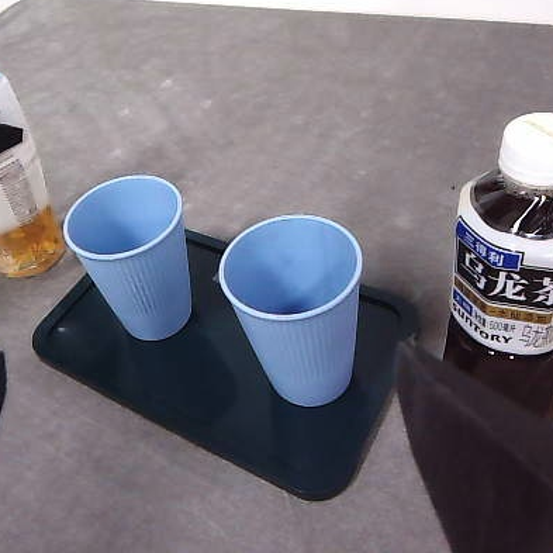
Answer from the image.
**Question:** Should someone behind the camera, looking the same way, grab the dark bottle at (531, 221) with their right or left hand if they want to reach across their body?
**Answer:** left

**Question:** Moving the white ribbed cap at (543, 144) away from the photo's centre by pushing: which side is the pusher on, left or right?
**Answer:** left

